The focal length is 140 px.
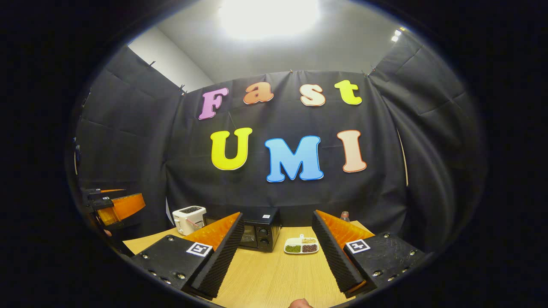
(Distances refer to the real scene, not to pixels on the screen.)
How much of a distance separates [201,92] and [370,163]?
5.580 feet

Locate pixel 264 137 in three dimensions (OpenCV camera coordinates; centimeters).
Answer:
(-7.3, -15.3, 91.7)

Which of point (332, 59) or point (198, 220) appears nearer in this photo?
point (198, 220)

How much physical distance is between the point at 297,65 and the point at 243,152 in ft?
6.874

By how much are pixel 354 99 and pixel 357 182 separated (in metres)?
0.749

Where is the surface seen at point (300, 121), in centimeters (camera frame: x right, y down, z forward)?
(17.7, -27.9, 90.4)

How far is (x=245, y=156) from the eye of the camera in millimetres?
906

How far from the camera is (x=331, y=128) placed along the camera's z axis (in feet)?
2.834

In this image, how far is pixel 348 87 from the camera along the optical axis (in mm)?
920

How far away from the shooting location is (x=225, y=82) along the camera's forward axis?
112.5cm

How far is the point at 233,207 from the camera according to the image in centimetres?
75.3

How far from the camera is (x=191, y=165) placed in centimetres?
97.6

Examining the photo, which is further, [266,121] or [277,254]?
[266,121]

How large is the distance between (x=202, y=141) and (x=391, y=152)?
1.472m

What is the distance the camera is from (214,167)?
3.070ft

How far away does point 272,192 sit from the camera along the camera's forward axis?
839 mm

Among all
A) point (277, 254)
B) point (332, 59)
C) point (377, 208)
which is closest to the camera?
point (277, 254)

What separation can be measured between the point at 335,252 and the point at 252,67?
2794mm

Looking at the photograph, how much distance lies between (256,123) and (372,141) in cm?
85.6

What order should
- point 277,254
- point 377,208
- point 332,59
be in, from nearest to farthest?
1. point 277,254
2. point 377,208
3. point 332,59

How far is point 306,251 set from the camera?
1.482 ft

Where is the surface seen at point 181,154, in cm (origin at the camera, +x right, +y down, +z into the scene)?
(-83.3, -2.8, 101.7)

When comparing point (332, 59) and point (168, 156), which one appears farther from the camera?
point (332, 59)
